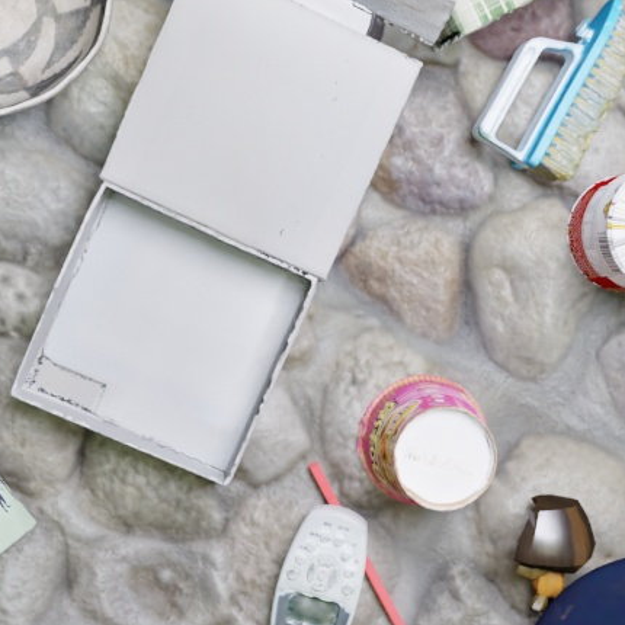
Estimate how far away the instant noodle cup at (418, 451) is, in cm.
93.2
